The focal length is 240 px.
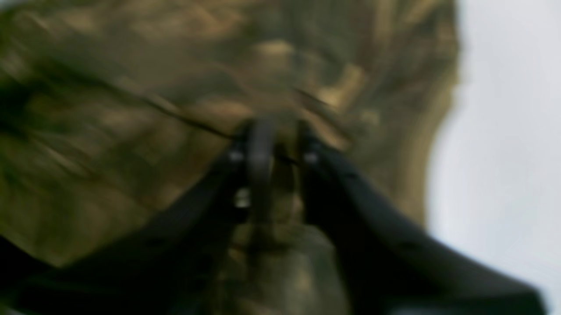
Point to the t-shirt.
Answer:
(132, 87)

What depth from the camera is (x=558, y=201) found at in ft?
0.423

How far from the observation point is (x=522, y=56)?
5.13 inches

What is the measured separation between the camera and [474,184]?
0.138 m

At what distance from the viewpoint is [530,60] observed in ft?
0.426

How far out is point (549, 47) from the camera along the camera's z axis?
128 mm

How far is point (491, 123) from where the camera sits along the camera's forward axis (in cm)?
13.4

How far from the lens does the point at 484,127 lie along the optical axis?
13.5cm

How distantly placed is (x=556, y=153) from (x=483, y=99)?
48mm

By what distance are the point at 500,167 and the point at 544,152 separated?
0.023m

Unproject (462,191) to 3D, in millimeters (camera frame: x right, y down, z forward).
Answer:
(105, 20, 139)

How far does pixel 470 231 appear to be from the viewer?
0.454ft

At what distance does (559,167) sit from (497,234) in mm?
49

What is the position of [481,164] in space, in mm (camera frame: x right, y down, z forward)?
(115, 4, 136)

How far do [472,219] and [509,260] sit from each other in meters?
0.030
